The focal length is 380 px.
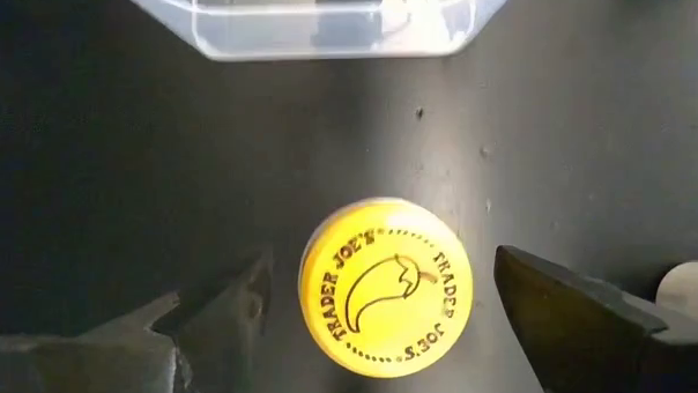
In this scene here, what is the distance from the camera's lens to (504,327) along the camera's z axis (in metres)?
0.210

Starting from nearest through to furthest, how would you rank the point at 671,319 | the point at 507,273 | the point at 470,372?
the point at 671,319 < the point at 507,273 < the point at 470,372

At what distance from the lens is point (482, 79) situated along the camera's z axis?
226 millimetres

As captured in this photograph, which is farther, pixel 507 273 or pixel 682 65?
pixel 682 65

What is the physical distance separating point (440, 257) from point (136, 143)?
204mm

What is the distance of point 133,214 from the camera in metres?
0.223

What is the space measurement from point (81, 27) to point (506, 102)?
270 millimetres

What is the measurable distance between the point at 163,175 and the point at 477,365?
21.3cm

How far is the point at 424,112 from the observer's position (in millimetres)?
225

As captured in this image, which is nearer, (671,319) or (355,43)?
(671,319)

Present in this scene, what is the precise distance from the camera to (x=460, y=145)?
0.222 metres

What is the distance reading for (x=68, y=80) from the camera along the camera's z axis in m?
0.234

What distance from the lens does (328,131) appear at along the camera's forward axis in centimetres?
22.5

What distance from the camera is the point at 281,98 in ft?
0.749

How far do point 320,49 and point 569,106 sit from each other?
152 mm

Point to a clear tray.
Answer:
(324, 19)

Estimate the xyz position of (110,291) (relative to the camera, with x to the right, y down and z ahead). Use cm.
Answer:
(-14.0, 5.6, 21.9)

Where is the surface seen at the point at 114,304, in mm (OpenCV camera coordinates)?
(-136, 63, 218)
